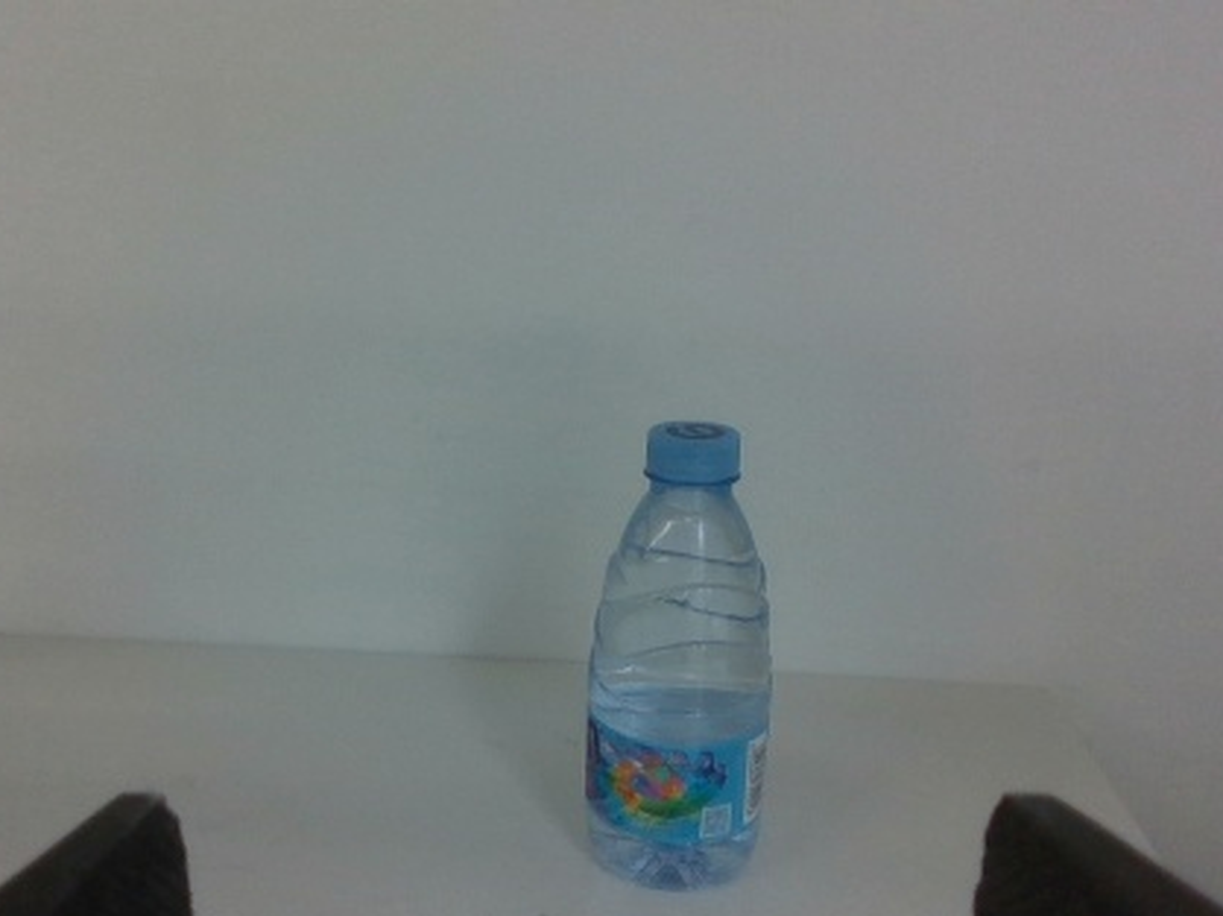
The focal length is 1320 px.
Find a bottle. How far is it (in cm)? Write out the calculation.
Position in the image: (680, 683)
Edge pixels: (674, 888), (687, 423)
Span in the image = √((687 - 674)² + (888 - 423)²) = 465 px
True span ≈ 16.8 cm
Distance from the camera = focal length × true span / span in the image = 1320 × 16.8 / 465 = 47.7 cm
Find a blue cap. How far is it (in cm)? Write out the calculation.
Position in the image: (691, 449)
Edge pixels: (648, 453), (738, 453)
Span in the image = 738 - 648 = 90 px
True span ≈ 3.0 cm
Distance from the camera = focal length × true span / span in the image = 1320 × 3.0 / 90 = 44.0 cm
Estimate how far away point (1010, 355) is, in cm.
61.1
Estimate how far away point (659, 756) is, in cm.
46.3
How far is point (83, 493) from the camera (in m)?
0.673
